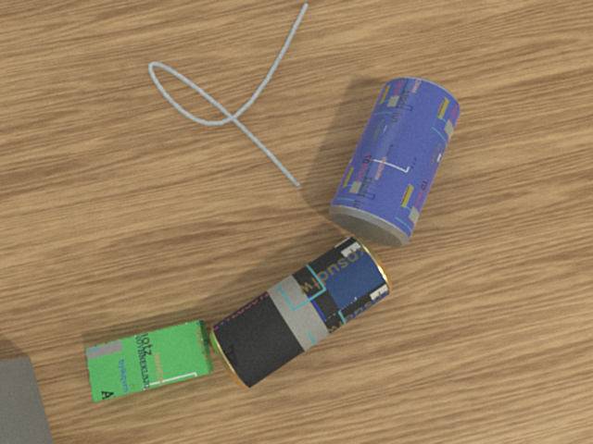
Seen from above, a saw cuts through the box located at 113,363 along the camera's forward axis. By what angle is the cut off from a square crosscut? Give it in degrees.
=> 14
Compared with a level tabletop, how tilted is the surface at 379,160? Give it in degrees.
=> 22
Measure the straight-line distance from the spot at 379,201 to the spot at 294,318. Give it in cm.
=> 10.3
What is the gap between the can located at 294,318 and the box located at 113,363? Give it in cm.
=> 0.8
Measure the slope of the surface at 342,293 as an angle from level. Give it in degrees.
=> 15
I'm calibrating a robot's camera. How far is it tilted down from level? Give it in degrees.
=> 78
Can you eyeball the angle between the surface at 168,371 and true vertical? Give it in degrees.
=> 90
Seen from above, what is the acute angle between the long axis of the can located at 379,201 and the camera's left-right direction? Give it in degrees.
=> 66
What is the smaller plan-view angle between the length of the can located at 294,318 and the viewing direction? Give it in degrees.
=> 58
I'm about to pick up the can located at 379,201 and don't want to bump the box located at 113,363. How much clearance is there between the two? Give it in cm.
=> 13.0
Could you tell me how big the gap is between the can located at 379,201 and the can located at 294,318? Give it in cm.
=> 0.7
